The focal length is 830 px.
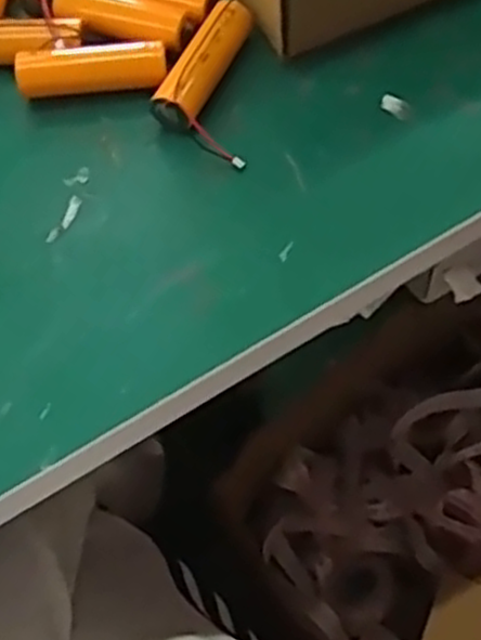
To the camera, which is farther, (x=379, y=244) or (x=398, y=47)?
(x=398, y=47)

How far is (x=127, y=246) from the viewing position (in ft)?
1.19

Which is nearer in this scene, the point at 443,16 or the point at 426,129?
the point at 426,129

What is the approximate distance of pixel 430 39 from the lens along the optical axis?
415 mm

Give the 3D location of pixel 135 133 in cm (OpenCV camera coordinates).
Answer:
(-5.0, -8.9, 39.5)

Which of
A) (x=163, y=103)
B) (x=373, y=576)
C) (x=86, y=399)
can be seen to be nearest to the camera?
(x=86, y=399)

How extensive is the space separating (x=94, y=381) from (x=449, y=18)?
0.26 metres

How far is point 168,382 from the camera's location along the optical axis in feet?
1.08

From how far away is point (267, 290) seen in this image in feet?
1.14

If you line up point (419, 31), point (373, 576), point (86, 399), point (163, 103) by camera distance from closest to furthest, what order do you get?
point (86, 399) → point (163, 103) → point (419, 31) → point (373, 576)

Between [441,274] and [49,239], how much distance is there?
19.9 cm

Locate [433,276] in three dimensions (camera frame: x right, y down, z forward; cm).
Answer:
(10.0, -2.3, 43.4)

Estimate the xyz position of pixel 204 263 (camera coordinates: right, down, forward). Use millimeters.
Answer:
(-16, -24, 356)

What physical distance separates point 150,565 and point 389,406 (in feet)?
1.34

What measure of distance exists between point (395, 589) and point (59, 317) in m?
0.56

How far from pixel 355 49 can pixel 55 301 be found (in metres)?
0.20

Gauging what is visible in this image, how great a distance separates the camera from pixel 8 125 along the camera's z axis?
0.41 metres

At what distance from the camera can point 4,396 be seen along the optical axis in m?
0.33

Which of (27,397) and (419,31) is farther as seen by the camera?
(419,31)

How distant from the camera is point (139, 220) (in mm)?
370

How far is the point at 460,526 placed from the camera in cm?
74.3

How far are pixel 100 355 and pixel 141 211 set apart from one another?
0.07 meters

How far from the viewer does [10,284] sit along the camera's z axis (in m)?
0.36
